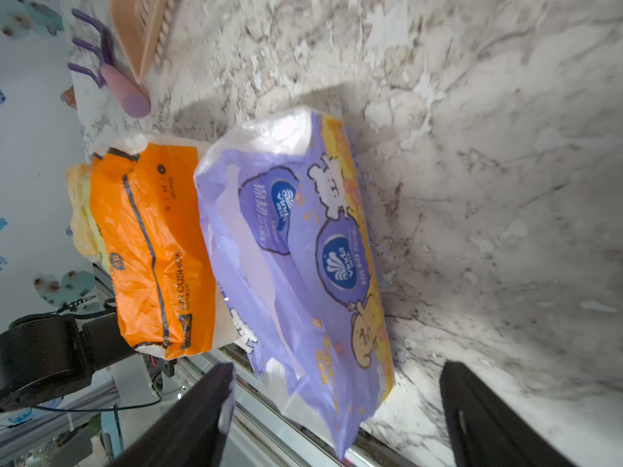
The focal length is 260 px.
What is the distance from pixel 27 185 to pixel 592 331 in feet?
2.573

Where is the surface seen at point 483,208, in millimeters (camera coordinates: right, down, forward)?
(73, -10, 105)

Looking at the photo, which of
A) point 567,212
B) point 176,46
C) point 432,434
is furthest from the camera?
point 176,46

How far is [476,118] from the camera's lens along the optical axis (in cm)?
10.2

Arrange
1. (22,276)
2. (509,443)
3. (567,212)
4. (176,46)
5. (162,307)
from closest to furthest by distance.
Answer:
1. (509,443)
2. (567,212)
3. (162,307)
4. (176,46)
5. (22,276)

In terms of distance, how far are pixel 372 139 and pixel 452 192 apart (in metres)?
0.048

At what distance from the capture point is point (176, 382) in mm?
356

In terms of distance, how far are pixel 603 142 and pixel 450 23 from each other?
7.0cm

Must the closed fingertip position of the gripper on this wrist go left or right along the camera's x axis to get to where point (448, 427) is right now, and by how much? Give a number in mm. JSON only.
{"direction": "right", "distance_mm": 38}

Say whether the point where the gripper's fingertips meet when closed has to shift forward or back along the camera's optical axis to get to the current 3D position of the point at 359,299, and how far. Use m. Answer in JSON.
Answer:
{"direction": "forward", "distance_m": 0.024}

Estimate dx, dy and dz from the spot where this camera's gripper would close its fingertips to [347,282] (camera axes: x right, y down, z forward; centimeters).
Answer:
(0.8, -3.0, 2.0)

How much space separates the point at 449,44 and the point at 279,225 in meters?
0.099

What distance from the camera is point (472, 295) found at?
0.113 metres

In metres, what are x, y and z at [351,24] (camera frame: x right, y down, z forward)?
(0.021, -0.100, 0.132)

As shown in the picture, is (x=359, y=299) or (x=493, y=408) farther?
(x=359, y=299)

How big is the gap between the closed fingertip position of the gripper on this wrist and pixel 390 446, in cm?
10.0

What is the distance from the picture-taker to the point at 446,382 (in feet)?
0.289

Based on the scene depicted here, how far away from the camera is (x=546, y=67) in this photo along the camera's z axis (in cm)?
8.6

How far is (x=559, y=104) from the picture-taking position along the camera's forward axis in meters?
0.085

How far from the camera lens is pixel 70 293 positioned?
590 mm

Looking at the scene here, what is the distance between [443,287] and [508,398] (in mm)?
51

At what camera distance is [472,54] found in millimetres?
99

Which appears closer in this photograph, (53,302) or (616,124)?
(616,124)

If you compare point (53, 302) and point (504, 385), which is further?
point (53, 302)

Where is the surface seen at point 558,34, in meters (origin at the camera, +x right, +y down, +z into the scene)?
(0.084, -0.063, 0.082)

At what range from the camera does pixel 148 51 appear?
25.7cm
